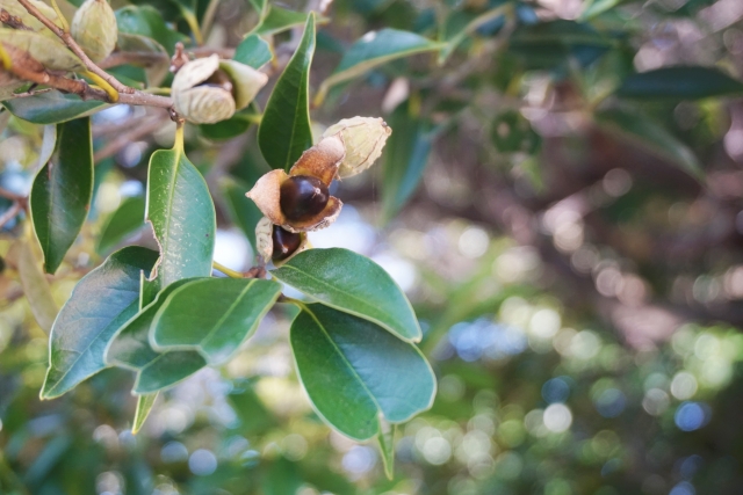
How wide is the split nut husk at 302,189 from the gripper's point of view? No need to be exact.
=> 27 mm wide.
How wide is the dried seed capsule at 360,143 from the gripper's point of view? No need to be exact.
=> 15 mm wide.
